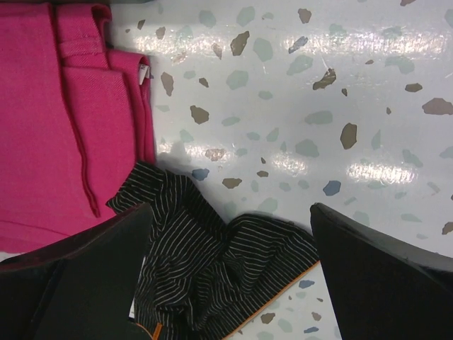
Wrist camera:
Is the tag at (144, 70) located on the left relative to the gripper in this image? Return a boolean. True
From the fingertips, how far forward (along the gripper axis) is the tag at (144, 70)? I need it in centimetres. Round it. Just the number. 14
